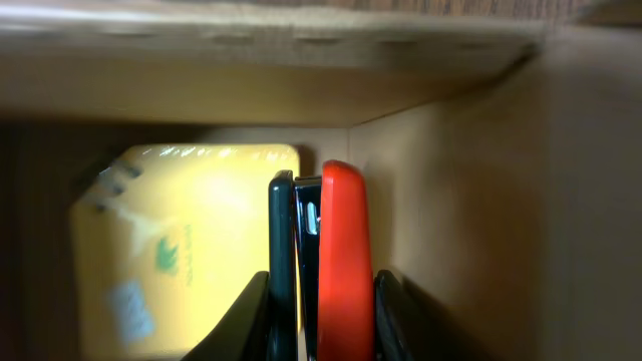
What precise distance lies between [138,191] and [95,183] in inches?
0.60

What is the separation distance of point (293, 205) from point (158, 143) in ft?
0.240

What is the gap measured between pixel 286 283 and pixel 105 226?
0.267 ft

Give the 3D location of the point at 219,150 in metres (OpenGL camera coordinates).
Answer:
(-0.036, 0.010, -0.120)

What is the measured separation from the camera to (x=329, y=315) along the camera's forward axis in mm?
69

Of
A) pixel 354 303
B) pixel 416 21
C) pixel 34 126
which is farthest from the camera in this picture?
pixel 34 126

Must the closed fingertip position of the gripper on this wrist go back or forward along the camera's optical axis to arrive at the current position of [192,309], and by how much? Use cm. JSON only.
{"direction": "forward", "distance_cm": 2.8}

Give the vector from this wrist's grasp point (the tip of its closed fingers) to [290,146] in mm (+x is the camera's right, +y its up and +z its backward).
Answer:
(-11, 47, -32)

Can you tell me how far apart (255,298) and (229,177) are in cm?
5.5

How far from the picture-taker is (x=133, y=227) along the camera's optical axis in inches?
4.63

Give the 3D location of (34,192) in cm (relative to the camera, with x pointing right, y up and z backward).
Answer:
(-10.6, -0.5, -12.1)

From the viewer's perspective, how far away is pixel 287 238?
0.075 m

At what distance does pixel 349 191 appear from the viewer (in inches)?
2.86

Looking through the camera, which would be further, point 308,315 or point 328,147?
point 328,147

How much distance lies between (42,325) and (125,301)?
0.038 m

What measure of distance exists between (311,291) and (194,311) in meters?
0.071

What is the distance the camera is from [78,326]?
0.127m

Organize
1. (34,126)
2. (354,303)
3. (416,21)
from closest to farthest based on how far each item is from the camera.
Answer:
(416,21) < (354,303) < (34,126)

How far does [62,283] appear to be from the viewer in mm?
125

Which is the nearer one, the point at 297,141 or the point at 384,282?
the point at 384,282

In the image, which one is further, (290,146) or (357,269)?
(290,146)

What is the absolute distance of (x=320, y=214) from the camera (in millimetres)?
73

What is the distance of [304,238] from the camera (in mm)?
76

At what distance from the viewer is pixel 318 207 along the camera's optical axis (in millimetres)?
76

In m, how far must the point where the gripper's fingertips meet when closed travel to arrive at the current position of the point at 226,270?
0.045

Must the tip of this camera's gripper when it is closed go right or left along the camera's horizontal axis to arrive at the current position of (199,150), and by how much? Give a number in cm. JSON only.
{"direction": "left", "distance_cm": 4.3}

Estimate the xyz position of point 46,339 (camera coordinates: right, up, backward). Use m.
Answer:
(-0.106, -0.063, -0.126)
